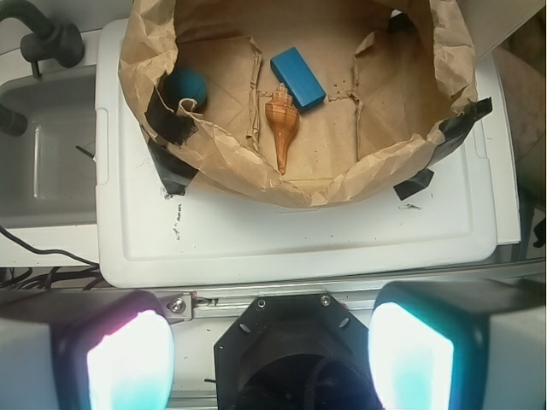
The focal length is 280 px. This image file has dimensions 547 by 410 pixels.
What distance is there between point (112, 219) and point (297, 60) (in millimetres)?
247

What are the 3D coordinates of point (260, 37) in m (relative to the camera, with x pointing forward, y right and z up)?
(0.292, 0.000, 0.183)

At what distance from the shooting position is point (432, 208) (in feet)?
0.907

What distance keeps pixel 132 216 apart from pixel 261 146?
149mm

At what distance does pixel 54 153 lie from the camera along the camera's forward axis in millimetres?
371

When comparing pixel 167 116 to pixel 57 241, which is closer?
pixel 167 116

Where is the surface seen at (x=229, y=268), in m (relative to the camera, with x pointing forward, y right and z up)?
(0.277, -0.030, -0.058)

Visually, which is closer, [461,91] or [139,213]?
[461,91]

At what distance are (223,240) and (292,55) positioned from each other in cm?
19.9

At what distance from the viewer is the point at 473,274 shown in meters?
0.272

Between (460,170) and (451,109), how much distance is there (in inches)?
4.66

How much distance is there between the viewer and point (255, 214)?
0.918 ft

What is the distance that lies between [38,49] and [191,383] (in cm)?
39.1

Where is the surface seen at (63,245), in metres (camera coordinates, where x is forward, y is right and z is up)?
(0.295, -0.213, -0.039)

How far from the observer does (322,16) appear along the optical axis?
0.944 feet

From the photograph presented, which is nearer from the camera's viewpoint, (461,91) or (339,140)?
(461,91)

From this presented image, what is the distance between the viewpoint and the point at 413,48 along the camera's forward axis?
27.1cm

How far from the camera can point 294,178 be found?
0.283 m

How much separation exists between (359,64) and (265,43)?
101mm

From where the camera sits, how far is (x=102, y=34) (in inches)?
11.84

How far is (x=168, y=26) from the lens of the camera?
0.629 ft
